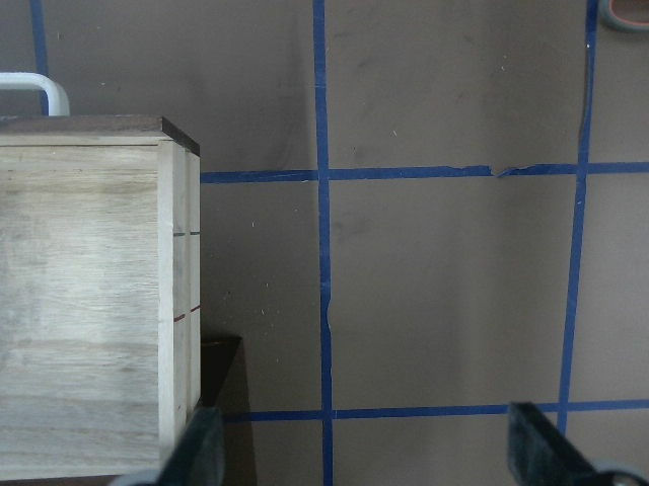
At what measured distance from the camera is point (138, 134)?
26.5 centimetres

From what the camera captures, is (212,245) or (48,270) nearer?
(48,270)

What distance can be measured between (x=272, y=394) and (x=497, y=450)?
0.780 feet

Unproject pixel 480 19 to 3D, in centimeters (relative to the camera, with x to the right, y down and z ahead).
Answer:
(13.4, -19.5, 40.7)

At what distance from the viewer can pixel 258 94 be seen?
415 millimetres

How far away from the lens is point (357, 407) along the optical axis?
1.545ft

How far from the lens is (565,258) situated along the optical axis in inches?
17.58

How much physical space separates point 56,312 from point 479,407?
0.390 m

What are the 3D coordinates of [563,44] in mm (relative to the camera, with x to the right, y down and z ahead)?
(208, -177, 411)

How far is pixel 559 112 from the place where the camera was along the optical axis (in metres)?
0.422

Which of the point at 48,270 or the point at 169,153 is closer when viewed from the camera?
the point at 169,153

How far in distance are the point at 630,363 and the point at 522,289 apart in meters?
0.138

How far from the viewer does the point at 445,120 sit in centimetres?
42.2

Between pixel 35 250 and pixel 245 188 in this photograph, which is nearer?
pixel 35 250

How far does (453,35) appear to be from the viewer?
409mm

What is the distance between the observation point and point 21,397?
1.082ft

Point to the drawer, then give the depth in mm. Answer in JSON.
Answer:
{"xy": [82, 305], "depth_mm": 329}

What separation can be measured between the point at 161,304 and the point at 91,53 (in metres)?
0.261
